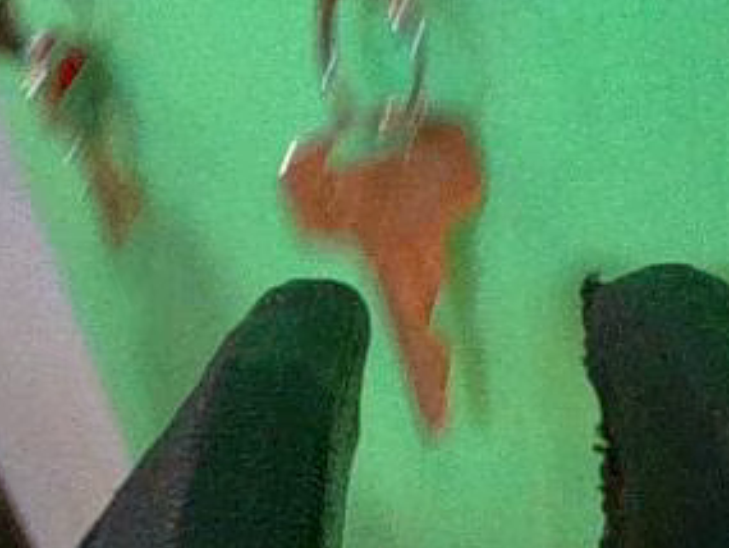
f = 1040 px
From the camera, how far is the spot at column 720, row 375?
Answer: Approximately 3.2 inches
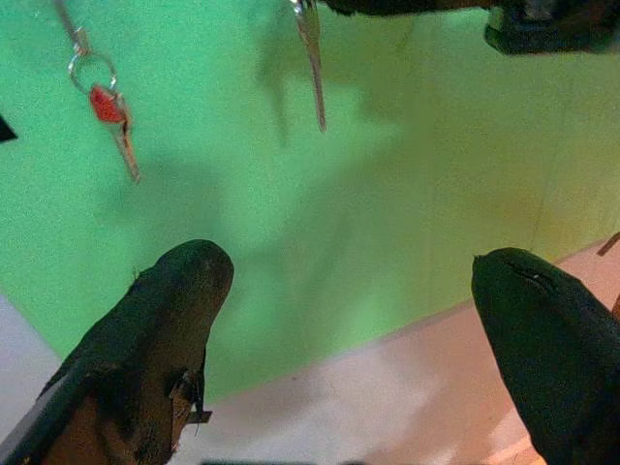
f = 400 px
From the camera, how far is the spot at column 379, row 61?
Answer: Approximately 8.9 inches
